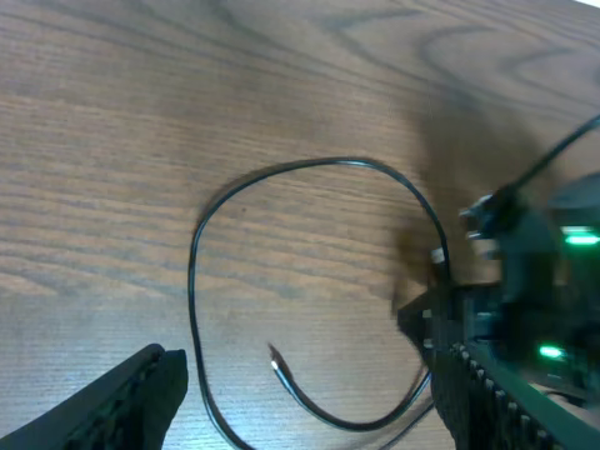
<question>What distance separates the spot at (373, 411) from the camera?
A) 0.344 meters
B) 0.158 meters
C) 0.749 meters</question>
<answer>A) 0.344 meters</answer>
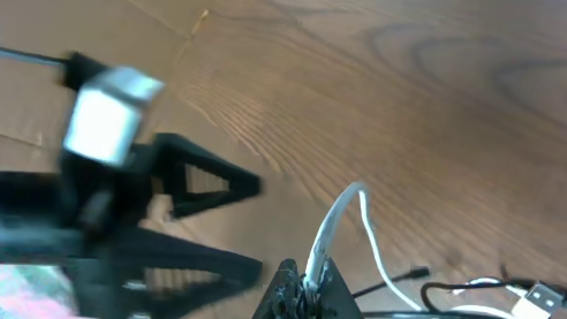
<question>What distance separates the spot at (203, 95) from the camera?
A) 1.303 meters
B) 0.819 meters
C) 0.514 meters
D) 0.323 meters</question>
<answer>B) 0.819 meters</answer>
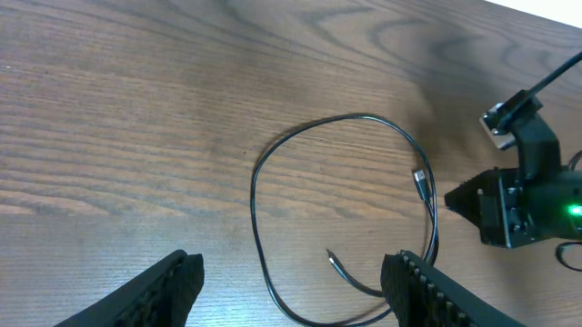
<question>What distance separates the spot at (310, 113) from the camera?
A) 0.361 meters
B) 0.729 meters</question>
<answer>A) 0.361 meters</answer>
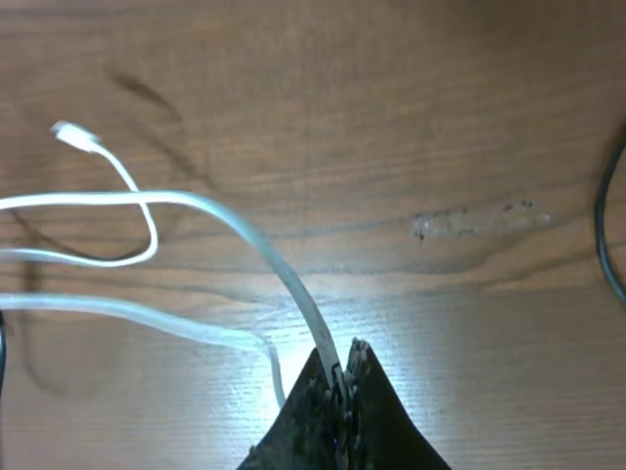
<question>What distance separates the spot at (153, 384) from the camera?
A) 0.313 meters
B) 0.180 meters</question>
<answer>A) 0.313 meters</answer>
